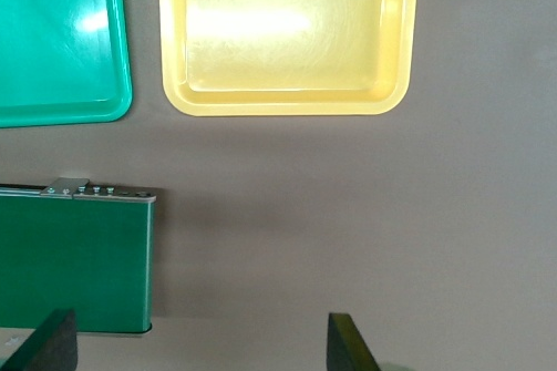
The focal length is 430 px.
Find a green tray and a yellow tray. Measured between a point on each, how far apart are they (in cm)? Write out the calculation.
Green tray: at (0, 115), depth ~ 46.1 cm
Yellow tray: at (287, 103), depth ~ 46.9 cm
Gap across the image ~ 31.1 cm
Depth gap = 46.9 - 46.1 = 0.8 cm
Straight-line distance = sqrt(gap across the image**2 + depth gap**2) = sqrt(31.1**2 + 0.8**2) = 31.1 cm
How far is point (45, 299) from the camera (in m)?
0.45
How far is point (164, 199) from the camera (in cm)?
50.6
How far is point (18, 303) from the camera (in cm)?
45.3
